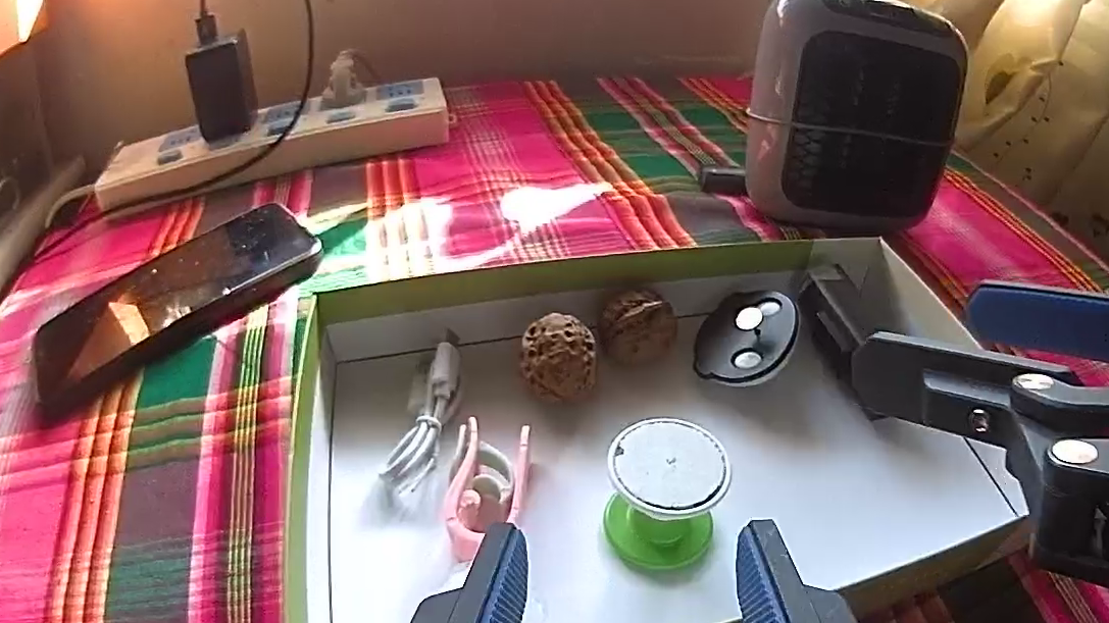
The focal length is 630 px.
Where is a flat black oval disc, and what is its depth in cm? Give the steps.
Pixel: (748, 339)
Opposite edges: (698, 339), (795, 339)
Apparent span = 795 - 698 = 97 px
Physical span ≈ 3.8 cm
Distance = focal length × physical span / apparent span = 630 × 3.8 / 97 = 24.7 cm
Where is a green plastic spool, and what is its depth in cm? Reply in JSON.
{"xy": [666, 491], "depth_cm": 16.1}
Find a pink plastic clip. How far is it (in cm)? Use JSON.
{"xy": [483, 486], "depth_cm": 18.0}
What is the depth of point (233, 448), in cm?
19.5
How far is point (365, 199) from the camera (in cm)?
32.0
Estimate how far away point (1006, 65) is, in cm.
52.8
